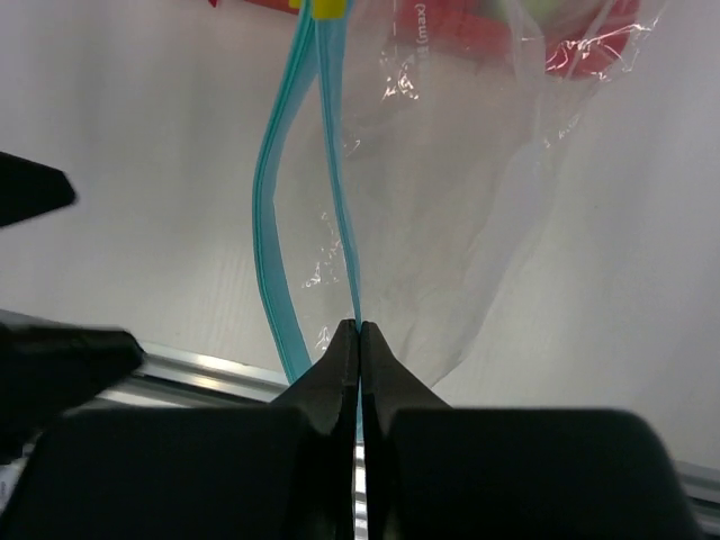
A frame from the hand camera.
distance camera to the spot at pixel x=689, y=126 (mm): 296
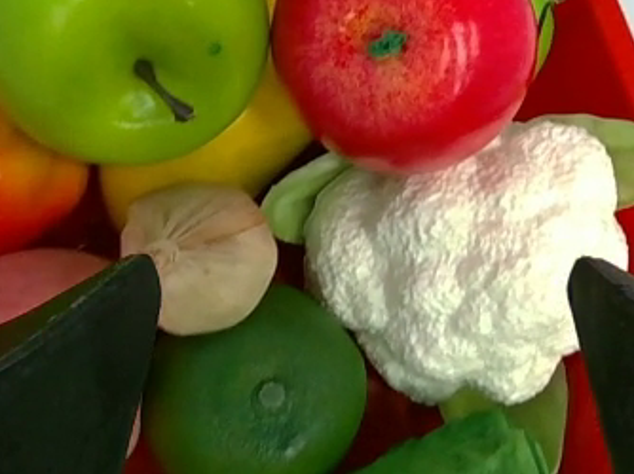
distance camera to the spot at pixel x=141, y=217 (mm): 225
